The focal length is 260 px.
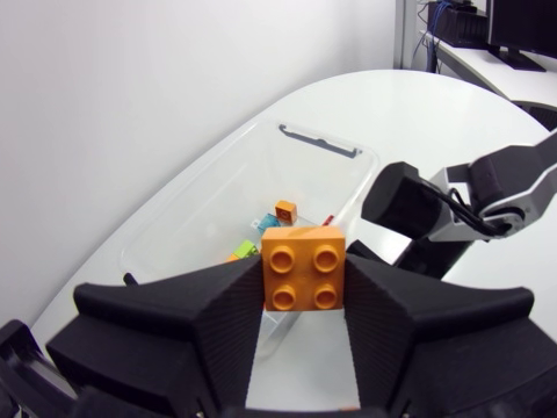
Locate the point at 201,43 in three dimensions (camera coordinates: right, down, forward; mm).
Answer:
(-181, -360, 483)

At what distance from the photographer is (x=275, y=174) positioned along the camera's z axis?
41.5 cm

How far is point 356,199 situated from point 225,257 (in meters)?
0.239

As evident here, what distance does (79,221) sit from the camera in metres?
0.463

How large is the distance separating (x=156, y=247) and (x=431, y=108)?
712 mm

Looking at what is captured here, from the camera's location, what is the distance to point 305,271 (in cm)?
9.1

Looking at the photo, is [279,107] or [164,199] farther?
[279,107]

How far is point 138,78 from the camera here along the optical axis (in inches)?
16.85

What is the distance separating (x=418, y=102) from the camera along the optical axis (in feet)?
2.025

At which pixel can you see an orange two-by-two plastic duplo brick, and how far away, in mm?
(304, 267), 91 mm

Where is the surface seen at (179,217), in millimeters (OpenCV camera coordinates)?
(-123, 12, 311)

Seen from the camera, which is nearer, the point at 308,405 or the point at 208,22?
the point at 308,405

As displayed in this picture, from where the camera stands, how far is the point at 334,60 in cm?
84.3

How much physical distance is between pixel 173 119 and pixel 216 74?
14.8cm

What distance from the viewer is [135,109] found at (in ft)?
1.504

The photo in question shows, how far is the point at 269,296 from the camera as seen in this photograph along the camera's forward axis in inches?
3.65

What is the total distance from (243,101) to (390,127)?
388 millimetres

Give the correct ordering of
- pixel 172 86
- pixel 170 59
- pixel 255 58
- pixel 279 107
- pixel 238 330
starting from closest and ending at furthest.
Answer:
pixel 238 330 < pixel 170 59 < pixel 172 86 < pixel 255 58 < pixel 279 107
